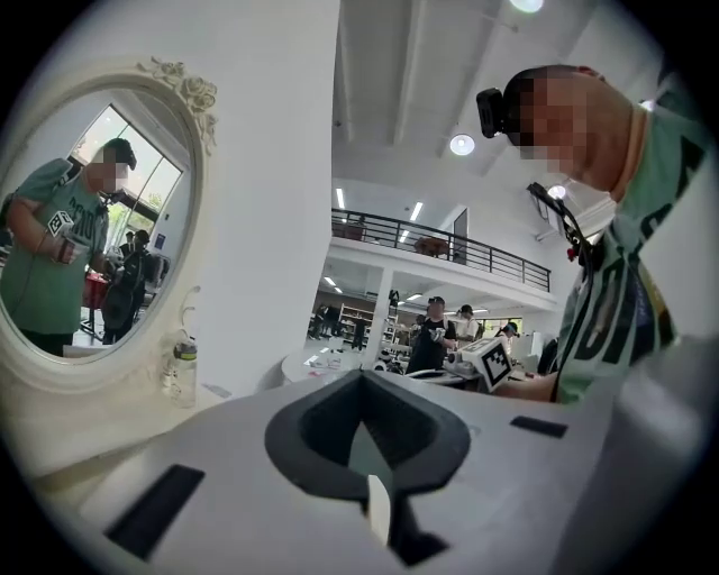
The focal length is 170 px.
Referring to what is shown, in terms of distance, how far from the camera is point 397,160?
13.918 feet

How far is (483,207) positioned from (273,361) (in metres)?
6.227

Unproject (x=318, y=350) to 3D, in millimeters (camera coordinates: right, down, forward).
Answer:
(-411, 644, 1677)

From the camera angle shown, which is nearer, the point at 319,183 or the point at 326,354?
the point at 319,183

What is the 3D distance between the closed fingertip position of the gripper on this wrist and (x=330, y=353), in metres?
1.747

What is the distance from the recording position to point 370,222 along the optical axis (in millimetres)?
4082

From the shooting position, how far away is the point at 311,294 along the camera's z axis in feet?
5.522

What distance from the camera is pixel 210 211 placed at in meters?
0.361

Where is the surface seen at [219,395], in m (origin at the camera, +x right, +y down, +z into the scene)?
(-0.458, 0.354, 0.411)

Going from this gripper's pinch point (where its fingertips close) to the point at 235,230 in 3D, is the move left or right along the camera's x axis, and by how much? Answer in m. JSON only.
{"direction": "left", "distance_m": 0.424}

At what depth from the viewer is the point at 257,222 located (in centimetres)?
60.0

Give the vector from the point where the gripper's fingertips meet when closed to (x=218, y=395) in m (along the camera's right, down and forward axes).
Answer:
(-0.466, 0.298, 0.297)

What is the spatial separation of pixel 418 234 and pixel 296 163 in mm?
3922

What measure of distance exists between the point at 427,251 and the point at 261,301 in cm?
411.5

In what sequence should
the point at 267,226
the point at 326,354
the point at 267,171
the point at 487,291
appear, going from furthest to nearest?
the point at 487,291 > the point at 326,354 > the point at 267,226 > the point at 267,171

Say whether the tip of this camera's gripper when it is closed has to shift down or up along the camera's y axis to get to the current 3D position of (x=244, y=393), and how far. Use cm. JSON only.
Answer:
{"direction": "down", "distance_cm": 47.9}

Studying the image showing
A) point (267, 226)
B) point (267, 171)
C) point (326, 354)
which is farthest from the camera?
point (326, 354)

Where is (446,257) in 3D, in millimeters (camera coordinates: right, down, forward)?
(2250, -799, 4001)

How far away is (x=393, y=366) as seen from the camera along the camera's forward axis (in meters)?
3.329

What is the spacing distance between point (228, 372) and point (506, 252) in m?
6.269

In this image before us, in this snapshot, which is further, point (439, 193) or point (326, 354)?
point (439, 193)

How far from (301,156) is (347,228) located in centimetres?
331.7

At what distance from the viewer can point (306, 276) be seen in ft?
4.524

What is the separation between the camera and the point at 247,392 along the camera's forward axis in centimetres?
71.7

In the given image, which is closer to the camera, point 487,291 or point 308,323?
point 308,323

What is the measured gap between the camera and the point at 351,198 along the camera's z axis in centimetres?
490.6

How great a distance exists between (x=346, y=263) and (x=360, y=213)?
1.321 metres
